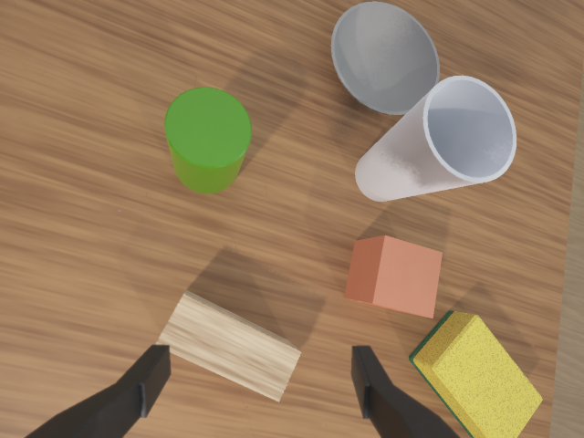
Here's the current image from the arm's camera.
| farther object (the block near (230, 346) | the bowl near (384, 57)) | bowl |
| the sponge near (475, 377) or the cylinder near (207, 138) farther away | sponge |
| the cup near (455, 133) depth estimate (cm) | 26 |
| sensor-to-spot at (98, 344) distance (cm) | 24 |
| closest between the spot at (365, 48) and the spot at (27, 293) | spot at (27, 293) |
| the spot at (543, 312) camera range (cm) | 35 |
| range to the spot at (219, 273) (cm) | 27 |
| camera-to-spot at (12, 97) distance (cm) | 25 |
